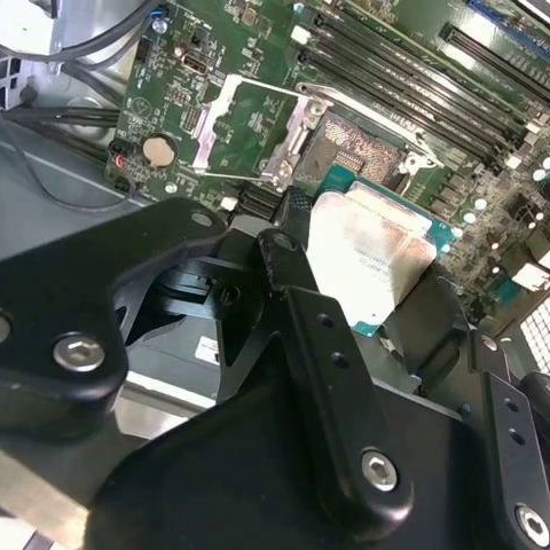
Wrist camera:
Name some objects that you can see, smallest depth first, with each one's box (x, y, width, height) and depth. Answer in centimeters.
1. black RAM slot: [320, 38, 189, 111], 26.0 cm
2. black RAM slot: [320, 7, 205, 125], 26.2 cm
3. black RAM slot: [301, 48, 195, 119], 26.4 cm
4. black RAM slot: [315, 17, 210, 126], 27.6 cm
5. black cable: [71, 16, 83, 55], 28.3 cm
6. black cable: [61, 63, 62, 42], 28.5 cm

